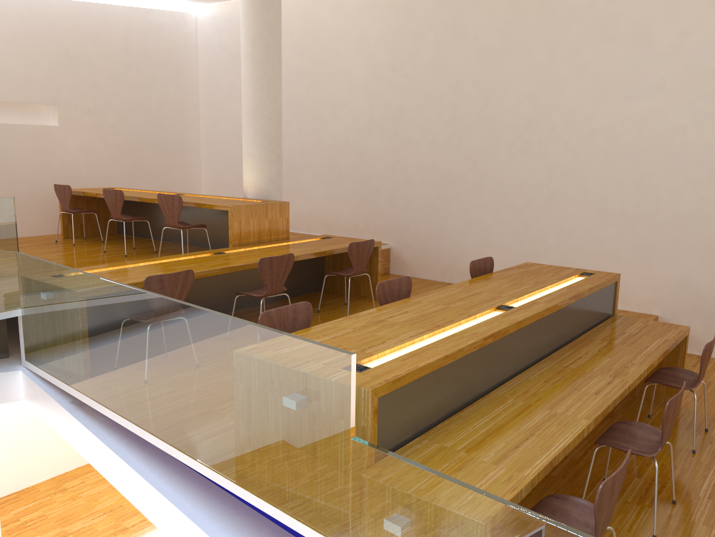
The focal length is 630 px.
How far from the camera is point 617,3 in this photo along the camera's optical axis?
592cm

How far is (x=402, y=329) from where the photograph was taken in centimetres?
322

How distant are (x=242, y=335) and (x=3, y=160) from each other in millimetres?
6445

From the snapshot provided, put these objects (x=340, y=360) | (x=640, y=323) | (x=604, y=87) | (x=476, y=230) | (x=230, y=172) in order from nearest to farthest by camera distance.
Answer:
1. (x=340, y=360)
2. (x=640, y=323)
3. (x=604, y=87)
4. (x=476, y=230)
5. (x=230, y=172)

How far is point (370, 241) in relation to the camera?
230 inches

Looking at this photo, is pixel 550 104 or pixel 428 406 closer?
pixel 428 406

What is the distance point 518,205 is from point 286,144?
351cm

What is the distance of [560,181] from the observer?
6474mm

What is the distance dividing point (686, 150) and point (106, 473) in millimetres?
5376

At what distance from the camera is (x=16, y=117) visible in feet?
26.1

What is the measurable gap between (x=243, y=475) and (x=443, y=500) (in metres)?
1.11

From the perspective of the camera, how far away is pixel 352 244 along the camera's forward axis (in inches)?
223

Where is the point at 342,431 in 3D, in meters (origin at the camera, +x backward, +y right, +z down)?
(-2.35, -0.06, 0.60)

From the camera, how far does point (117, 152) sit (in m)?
8.83

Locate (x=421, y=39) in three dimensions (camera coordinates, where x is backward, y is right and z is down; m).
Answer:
(-7.25, 0.73, -2.61)

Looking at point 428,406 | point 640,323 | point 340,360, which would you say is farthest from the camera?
point 640,323

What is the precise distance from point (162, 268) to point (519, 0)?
14.8 feet

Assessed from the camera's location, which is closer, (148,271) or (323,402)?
(323,402)

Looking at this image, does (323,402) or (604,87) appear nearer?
(323,402)

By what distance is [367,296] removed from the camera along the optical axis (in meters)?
6.57

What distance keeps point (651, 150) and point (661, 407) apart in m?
2.52

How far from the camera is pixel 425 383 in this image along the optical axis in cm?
272

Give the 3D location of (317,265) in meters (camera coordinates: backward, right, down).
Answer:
(-6.80, -0.43, -0.03)
